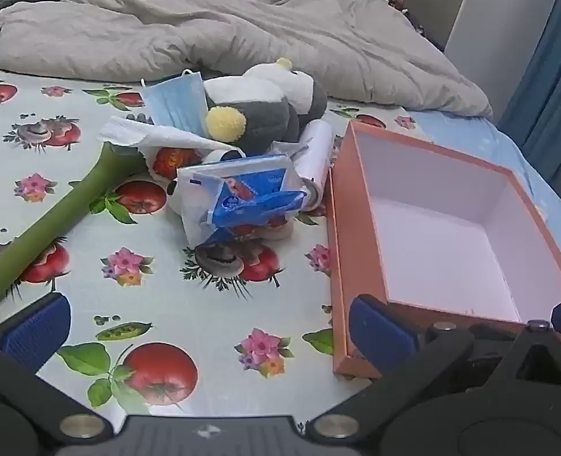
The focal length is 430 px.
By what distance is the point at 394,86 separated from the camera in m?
0.984

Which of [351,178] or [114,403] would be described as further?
[351,178]

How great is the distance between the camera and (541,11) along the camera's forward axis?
1954 millimetres

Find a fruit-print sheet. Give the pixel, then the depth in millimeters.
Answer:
(74,239), 464 millimeters

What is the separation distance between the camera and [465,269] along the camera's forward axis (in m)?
0.613

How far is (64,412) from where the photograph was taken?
0.059 meters

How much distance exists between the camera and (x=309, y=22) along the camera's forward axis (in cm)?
102.1

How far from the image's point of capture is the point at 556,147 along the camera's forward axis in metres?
2.116

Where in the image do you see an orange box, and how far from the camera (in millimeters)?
[350, 239], 500 millimeters

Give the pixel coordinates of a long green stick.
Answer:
(39, 234)

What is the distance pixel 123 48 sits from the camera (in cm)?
76.4

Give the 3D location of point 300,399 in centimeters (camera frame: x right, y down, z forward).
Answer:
(2.4, 16.7, 40.0)

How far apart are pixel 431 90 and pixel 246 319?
2.788 feet

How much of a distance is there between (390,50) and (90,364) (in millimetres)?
1133

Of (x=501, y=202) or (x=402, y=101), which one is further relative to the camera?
(x=402, y=101)

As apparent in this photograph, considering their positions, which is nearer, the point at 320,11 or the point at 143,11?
the point at 143,11

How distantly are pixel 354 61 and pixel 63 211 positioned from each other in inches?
28.49

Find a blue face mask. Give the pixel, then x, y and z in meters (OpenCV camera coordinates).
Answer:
(177,101), at (-0.144, -0.181, 0.587)

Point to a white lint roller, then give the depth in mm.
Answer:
[313,159], 637 mm

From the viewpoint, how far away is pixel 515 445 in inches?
2.12

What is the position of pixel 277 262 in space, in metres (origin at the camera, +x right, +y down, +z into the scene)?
(-0.003, 0.043, 0.534)

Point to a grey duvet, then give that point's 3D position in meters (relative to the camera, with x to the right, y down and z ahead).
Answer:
(212, 26), at (-0.127, -0.402, 0.791)

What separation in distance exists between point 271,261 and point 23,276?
0.292 metres
